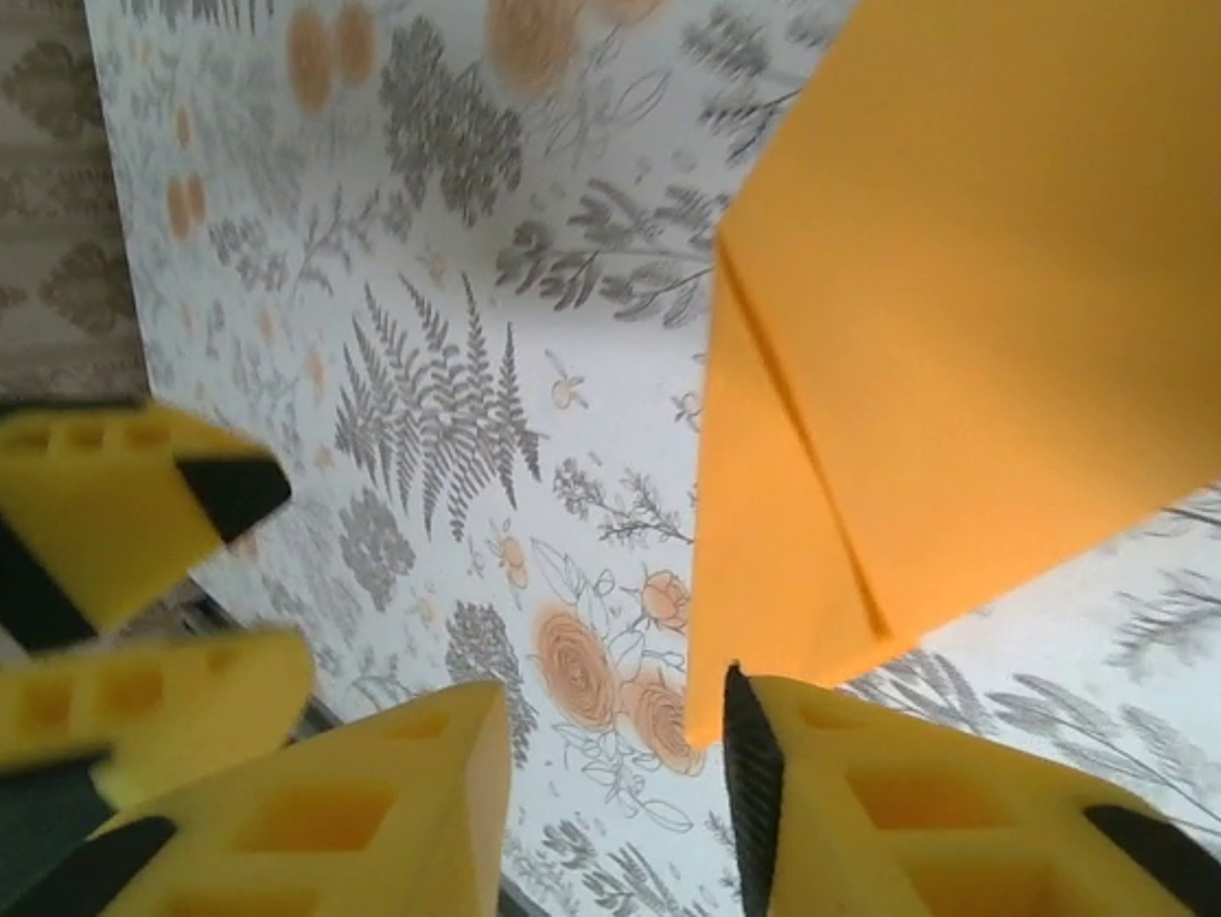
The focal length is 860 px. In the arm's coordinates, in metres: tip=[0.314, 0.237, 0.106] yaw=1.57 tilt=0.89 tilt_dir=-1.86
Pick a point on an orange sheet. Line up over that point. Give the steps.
Orange sheet: pixel (1012, 287)
Going straight down, the gripper lands at: (970, 534)
Error right in the picture: about 0.001 m
Error up in the picture: about 0.041 m
Picture right, in the arm's axes = (cos(yaw), sin(yaw)) = (cos(1.57), sin(1.57)) = (0.001, 1.000)
Picture up, in the arm's axes = (-sin(yaw), cos(yaw)) = (-1.000, 0.001)
Move = error right * picture right + error up * picture up = 0.001 * (0.001, 1.000) + 0.041 * (-1.000, 0.001) = (-0.041, 0.001) m
Goal = tip + move = (0.314, 0.237) + (-0.041, 0.001) = (0.273, 0.238) m
Length of the move = sqrt((-0.041)^2 + 0.001^2) = 0.041 m
Already lined up (within 0.02 m)? 0.041 >= 0.02, so no
